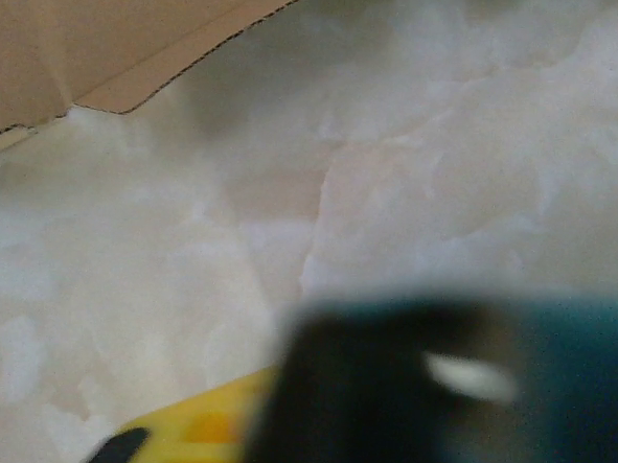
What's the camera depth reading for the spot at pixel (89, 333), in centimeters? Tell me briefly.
I'd estimate 13.0 cm.
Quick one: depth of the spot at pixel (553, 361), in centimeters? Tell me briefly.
It's roughly 13.1 cm from the lens.
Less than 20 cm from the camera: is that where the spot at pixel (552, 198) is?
yes
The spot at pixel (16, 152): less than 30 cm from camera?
yes
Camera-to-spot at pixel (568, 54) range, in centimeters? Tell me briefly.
I'd estimate 16.0 cm.
